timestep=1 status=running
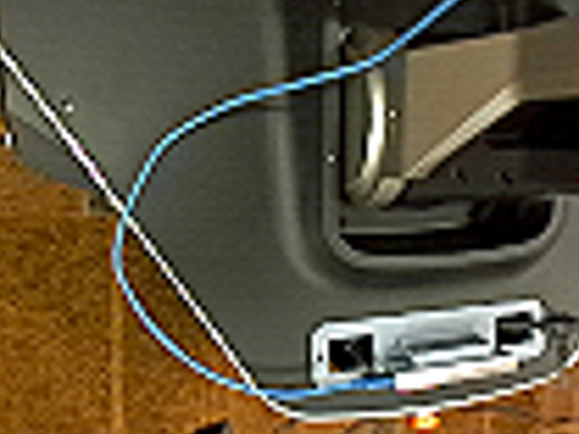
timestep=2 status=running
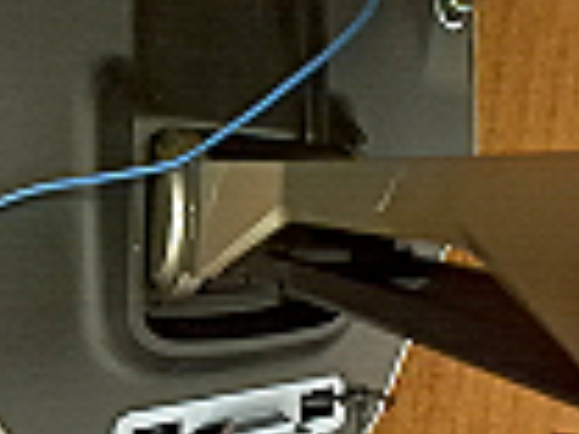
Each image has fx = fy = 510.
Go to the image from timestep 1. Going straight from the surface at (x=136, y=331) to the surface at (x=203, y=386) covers 129 millimetres.
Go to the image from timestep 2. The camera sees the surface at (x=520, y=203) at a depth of 148 millimetres.
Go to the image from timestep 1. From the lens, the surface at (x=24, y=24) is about 348 millimetres away.
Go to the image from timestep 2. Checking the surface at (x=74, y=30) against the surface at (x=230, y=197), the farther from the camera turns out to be the surface at (x=74, y=30).
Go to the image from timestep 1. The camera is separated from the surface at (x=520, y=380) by 442 millimetres.
